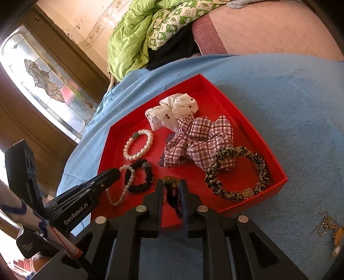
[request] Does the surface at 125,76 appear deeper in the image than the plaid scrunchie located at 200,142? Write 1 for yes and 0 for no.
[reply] 1
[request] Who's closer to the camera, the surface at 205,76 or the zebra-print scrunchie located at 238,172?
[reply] the zebra-print scrunchie located at 238,172
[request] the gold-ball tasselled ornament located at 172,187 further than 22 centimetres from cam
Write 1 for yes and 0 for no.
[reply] 0
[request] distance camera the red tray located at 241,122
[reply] 13.5 centimetres
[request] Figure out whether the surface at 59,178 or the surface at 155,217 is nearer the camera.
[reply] the surface at 155,217
